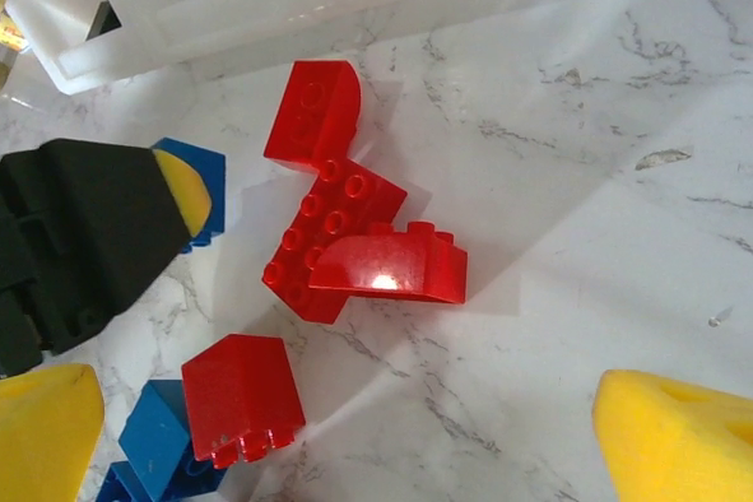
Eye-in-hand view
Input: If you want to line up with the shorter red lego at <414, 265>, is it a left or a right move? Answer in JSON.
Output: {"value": "right"}
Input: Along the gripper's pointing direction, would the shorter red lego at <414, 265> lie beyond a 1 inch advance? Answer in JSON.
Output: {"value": true}
